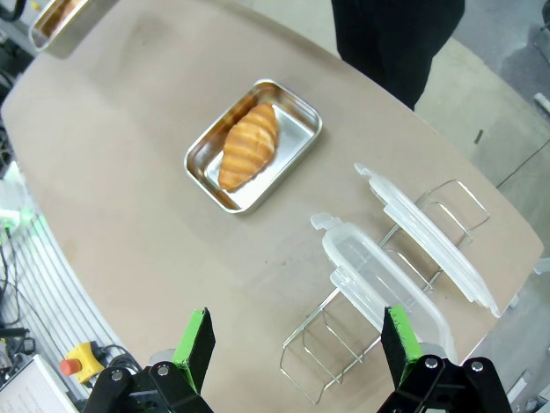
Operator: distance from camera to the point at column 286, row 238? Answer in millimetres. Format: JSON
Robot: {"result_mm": 450}
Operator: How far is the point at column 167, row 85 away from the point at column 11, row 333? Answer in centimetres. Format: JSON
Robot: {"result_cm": 64.1}
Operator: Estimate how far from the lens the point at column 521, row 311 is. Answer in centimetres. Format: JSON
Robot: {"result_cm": 105.3}
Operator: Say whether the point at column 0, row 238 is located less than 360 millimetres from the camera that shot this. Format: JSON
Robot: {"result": false}
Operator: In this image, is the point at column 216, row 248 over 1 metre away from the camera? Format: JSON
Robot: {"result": false}
